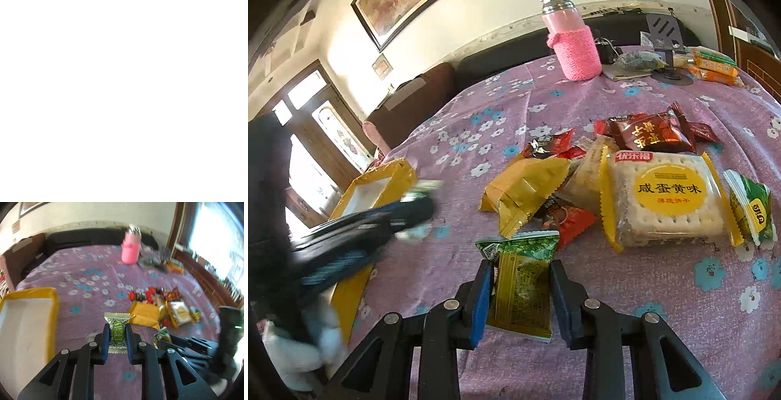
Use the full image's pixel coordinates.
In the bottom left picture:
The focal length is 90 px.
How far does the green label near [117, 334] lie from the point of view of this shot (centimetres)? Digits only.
10.3
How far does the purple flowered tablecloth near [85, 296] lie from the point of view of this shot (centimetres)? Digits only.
23.9
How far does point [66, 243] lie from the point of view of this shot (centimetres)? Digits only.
107.5
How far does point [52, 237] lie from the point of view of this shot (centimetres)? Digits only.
95.5
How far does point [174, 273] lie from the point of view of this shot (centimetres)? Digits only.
42.2
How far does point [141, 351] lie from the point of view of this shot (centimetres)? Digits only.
7.0
